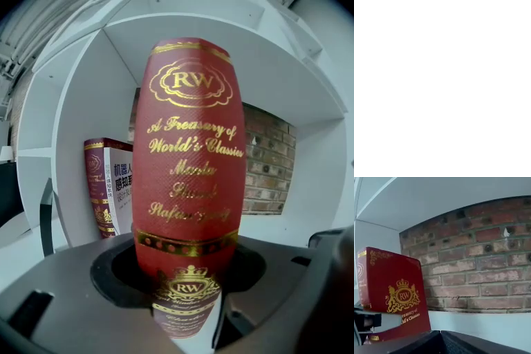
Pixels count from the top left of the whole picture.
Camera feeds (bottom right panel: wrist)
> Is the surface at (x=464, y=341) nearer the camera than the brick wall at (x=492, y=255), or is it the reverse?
the surface at (x=464, y=341)
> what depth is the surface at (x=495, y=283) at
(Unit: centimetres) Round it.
38 cm
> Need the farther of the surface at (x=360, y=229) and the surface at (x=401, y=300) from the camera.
the surface at (x=360, y=229)
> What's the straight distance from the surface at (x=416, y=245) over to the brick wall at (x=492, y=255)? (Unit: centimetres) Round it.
40 cm
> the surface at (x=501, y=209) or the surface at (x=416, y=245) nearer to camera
the surface at (x=501, y=209)
